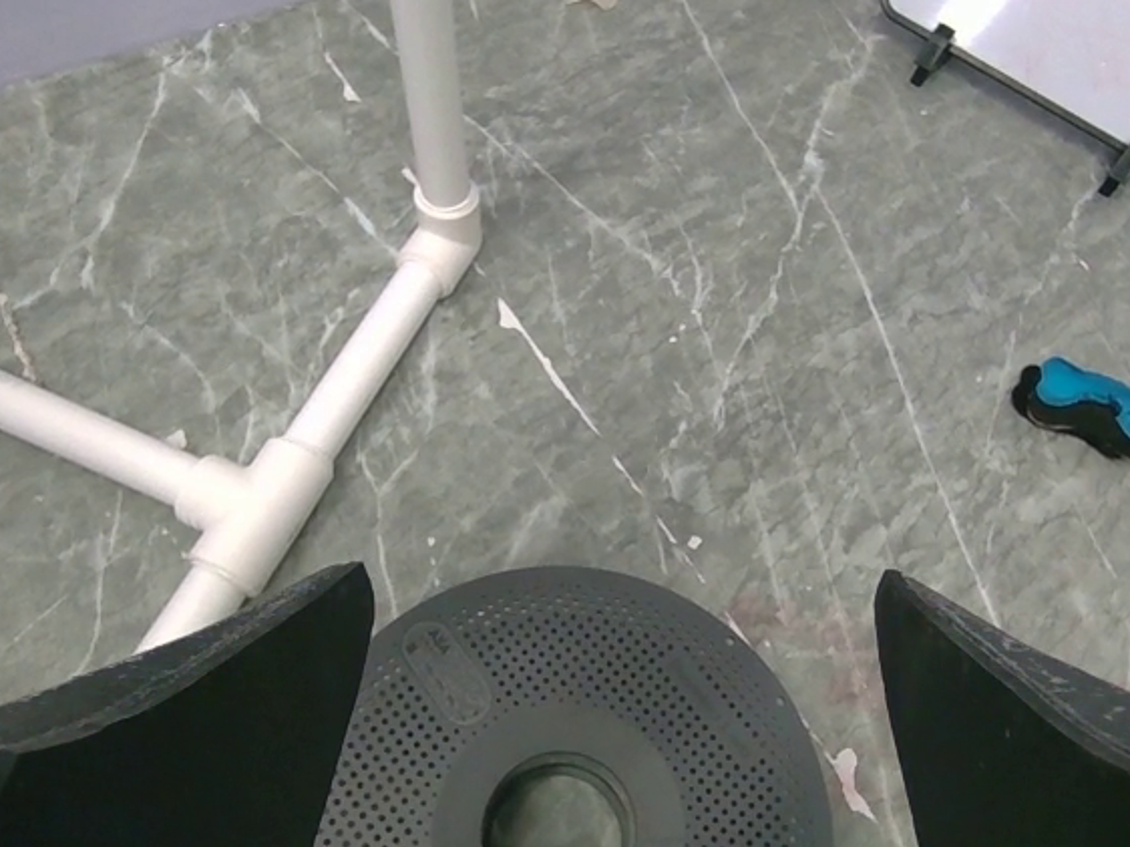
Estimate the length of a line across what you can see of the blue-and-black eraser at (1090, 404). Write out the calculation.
Actual span ≈ 3.6 cm
Endpoints: (1077, 436), (1104, 376)
Span in the image = √((1104 − 1077)² + (436 − 376)²) = 66 px
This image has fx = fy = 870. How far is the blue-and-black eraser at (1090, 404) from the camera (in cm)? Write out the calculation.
Depth = focal length × actual span ÷ span in the image = 870 × 3.6 ÷ 66 = 47.5 cm
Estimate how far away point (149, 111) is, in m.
0.512
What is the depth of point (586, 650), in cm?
33.7
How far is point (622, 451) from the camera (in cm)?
45.3
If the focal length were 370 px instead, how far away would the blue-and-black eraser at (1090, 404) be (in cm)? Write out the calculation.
Depth = focal length × actual span ÷ span in the image = 370 × 3.6 ÷ 66 = 20.2 cm
